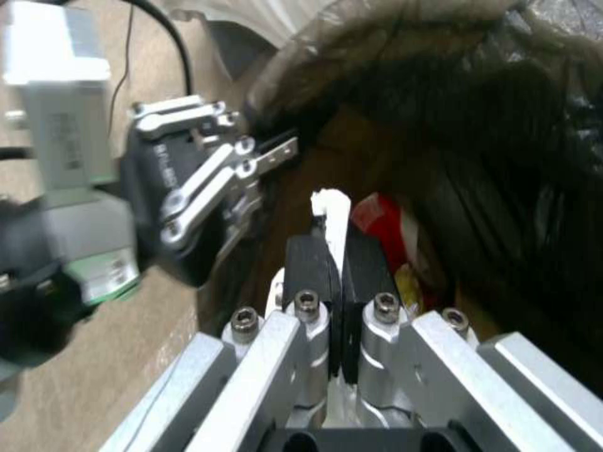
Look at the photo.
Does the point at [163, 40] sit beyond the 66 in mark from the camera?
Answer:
No.
